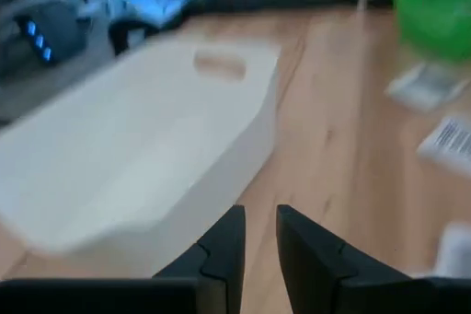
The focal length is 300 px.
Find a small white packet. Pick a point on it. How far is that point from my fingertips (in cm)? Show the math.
Where the fingertips would meet: pixel (262, 220), depth ≈ 11.0 cm
Small white packet: pixel (428, 87), depth ≈ 29.3 cm
Forward = object depth − fingertip depth = 29.3 − 11.0 = 18.3 cm
Right of the fingertips ≈ 18.2 cm
Down from the fingertips ≈ -10.0 cm
Straight-line distance = √(forward² + right² + down²) = √(18.3² + 18.2² + (-10.0)²) = 27.7 cm
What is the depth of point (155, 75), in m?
0.29
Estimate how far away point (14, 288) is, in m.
0.04
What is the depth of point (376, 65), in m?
0.34
